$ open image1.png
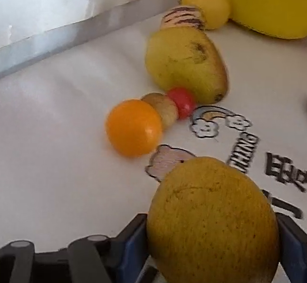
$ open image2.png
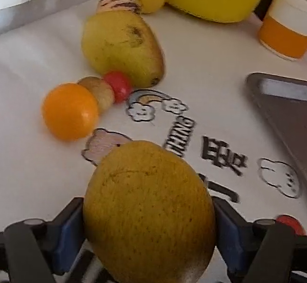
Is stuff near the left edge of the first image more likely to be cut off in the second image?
yes
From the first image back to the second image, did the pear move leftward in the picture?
yes
